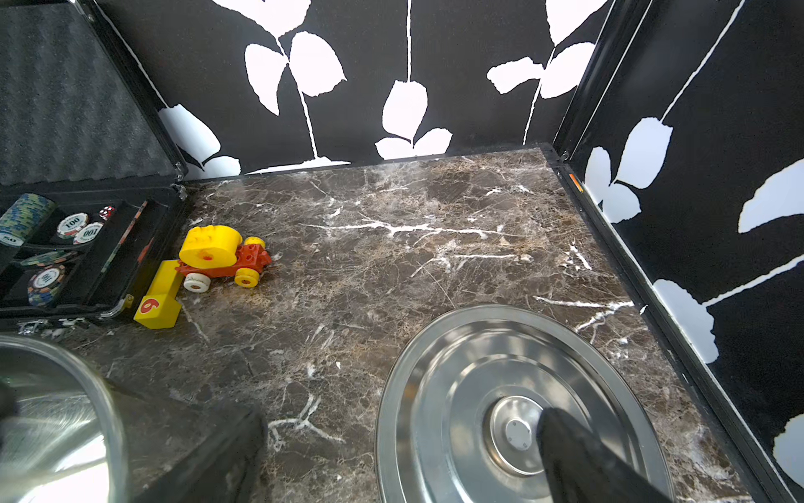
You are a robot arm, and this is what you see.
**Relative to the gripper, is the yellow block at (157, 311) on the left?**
yes

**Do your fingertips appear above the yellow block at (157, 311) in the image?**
no

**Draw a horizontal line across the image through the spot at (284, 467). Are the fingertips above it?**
yes

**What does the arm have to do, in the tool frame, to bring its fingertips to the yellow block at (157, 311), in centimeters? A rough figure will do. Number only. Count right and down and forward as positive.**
-28, +11, +20

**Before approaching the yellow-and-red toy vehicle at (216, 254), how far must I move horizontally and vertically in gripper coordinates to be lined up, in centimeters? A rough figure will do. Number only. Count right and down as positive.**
-22, +6

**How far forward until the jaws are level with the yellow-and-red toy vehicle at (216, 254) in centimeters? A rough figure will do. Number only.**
24

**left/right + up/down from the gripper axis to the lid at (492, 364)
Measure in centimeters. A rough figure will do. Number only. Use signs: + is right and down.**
+10, +14

